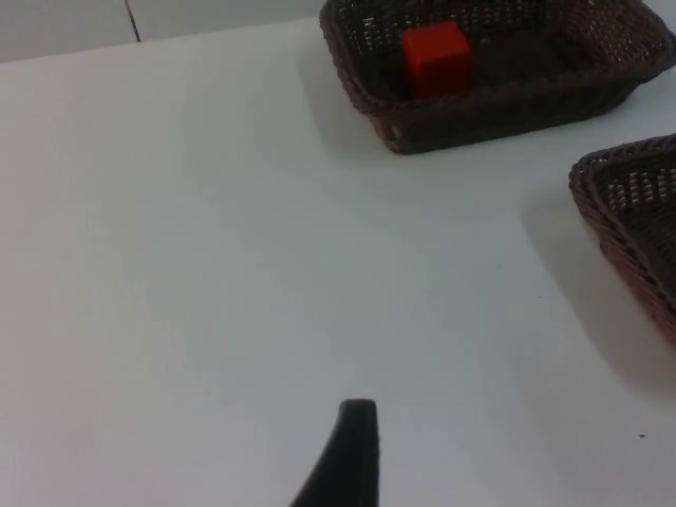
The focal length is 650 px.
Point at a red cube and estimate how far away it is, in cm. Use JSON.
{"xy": [437, 52], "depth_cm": 56.8}
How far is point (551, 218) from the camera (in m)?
0.53
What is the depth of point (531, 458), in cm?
40.5
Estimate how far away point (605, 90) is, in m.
0.56
